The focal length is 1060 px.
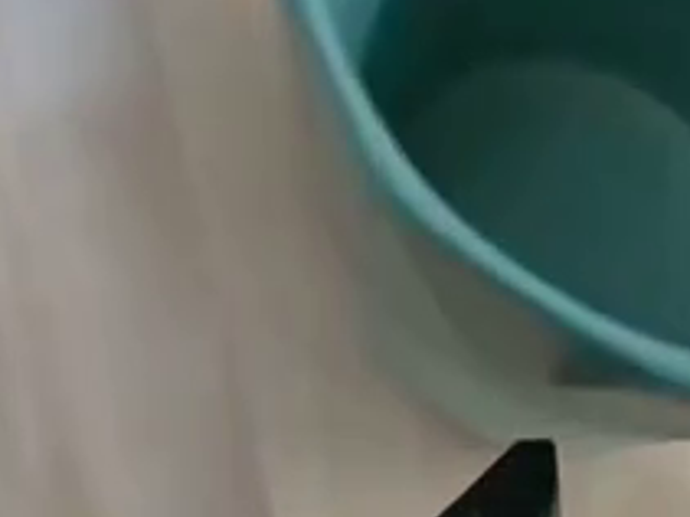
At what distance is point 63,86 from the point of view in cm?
24.0

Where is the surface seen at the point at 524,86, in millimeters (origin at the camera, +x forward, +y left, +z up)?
(190, -33, 31)

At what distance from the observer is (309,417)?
17.7 centimetres

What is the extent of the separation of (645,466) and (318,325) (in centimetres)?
6.0

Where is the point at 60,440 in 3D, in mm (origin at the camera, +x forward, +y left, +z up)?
(218, 54, -35)

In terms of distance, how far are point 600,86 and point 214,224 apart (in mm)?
72

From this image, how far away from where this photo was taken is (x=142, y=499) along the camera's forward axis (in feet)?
0.704

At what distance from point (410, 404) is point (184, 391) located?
0.061m

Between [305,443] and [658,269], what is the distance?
0.222 ft

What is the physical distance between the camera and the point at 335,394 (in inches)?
7.00

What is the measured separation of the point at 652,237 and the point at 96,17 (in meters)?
0.132

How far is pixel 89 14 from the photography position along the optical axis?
0.805 ft

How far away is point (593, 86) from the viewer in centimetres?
18.9

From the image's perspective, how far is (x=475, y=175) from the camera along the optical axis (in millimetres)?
188

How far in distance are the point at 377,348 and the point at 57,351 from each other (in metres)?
0.075

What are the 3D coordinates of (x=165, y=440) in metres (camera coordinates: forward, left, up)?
(0.218, 0.034, -0.036)

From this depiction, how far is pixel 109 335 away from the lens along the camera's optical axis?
22.4 centimetres

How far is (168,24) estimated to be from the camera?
7.76 inches
